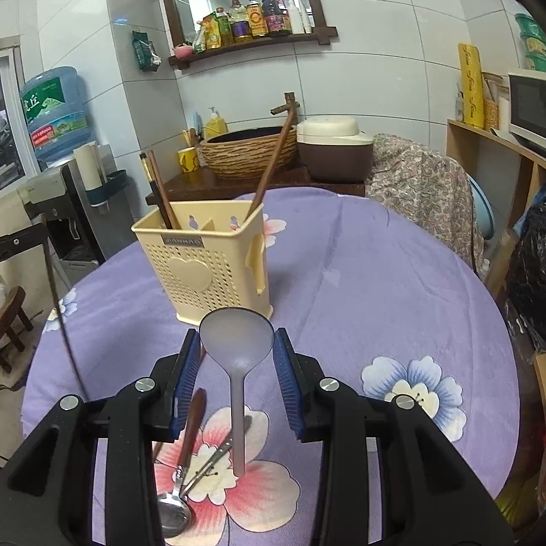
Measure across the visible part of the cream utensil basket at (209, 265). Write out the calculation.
Physical size ≈ 13.6 cm
Edges: (152, 267), (265, 255)
Size in the image = √((265 − 152)² + (267 − 255)²) = 114 px
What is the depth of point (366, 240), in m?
0.423
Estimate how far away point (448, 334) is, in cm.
24.0
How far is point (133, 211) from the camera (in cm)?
109.2
